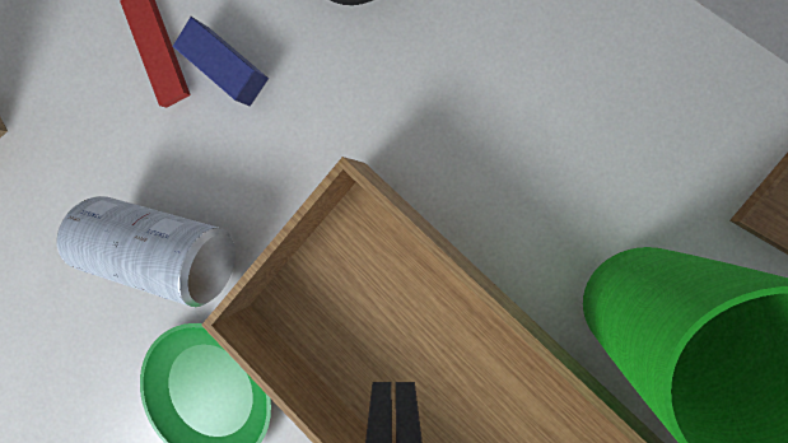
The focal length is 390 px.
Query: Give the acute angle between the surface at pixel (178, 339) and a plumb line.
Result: 64°.
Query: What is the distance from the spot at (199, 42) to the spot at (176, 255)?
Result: 17.0cm.
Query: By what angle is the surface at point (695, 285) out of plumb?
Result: 1°.
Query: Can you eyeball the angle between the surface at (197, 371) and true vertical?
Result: 90°.
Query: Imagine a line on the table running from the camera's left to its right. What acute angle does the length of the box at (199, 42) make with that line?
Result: 40°.
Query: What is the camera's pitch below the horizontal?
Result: 78°.
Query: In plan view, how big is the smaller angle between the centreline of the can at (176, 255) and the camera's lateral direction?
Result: 13°.
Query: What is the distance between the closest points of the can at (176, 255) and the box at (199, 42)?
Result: 10.2cm.
